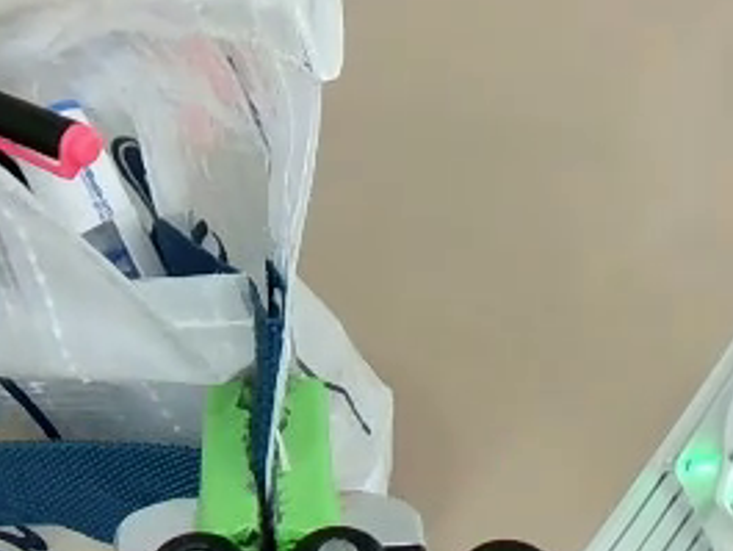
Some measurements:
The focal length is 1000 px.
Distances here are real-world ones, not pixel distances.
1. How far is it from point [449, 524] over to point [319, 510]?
36.8cm.
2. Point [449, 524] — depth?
47.6cm.
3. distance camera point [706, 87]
58.3cm.
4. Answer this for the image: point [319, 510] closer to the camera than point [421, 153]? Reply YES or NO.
YES.
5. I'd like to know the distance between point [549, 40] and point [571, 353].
16.2cm.
